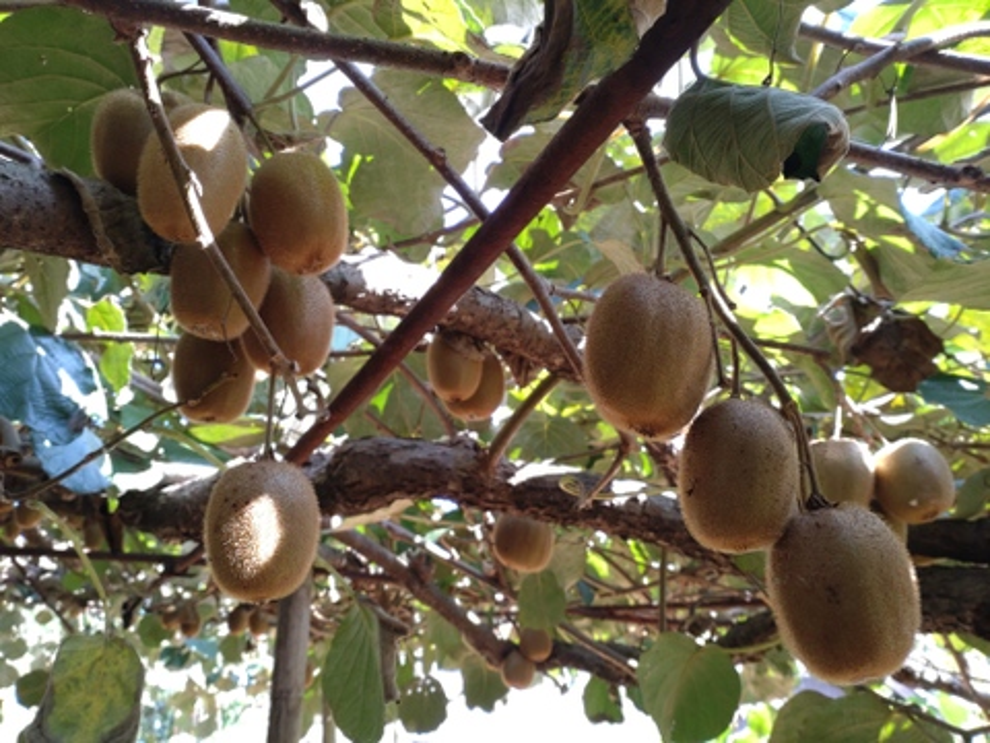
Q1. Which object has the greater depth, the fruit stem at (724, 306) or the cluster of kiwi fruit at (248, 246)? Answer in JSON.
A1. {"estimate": "cluster of kiwi fruit"}

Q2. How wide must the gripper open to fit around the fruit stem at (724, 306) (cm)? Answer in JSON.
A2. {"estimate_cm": 0.5}

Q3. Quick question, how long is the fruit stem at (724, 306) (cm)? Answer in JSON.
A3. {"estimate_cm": 16.9}

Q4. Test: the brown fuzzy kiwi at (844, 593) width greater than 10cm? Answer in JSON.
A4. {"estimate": false}

